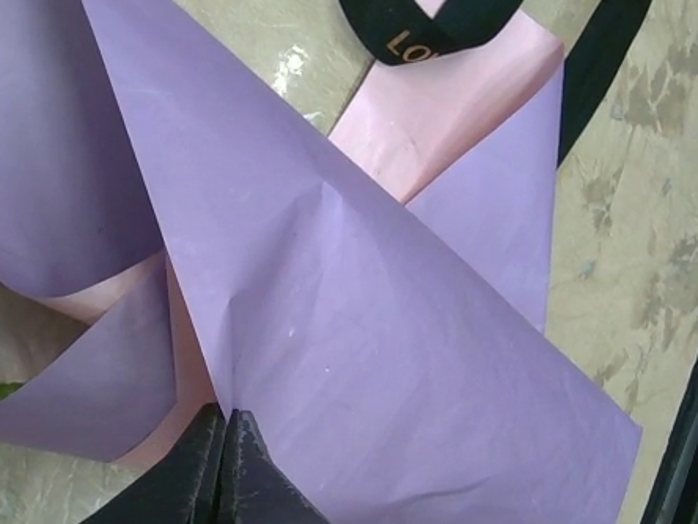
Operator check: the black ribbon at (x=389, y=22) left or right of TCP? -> From what I can see, right.
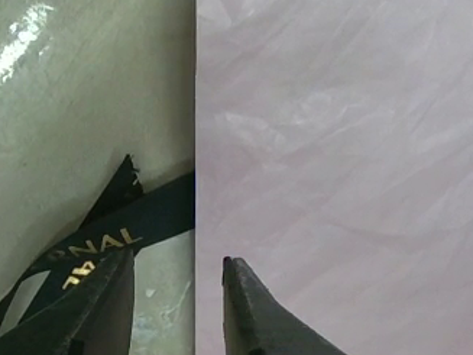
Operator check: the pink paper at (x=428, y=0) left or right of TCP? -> From what I can see, right.
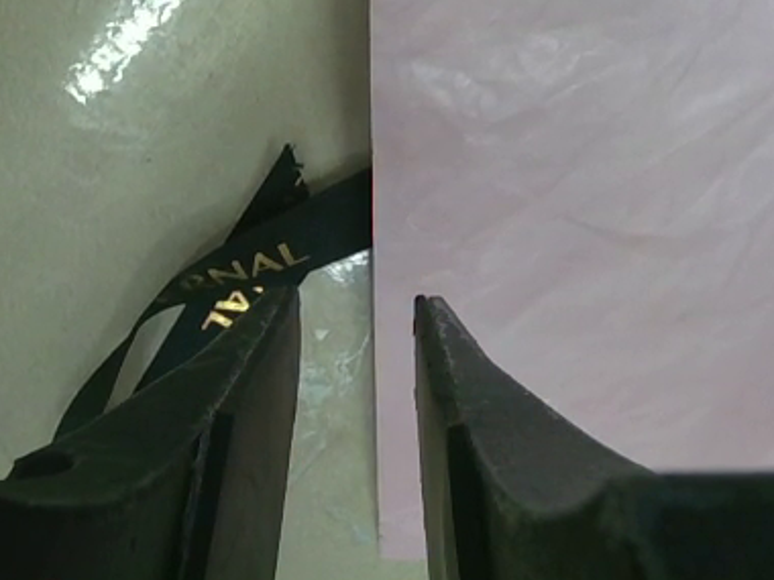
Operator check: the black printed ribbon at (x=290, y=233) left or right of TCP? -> From what I can see, left.
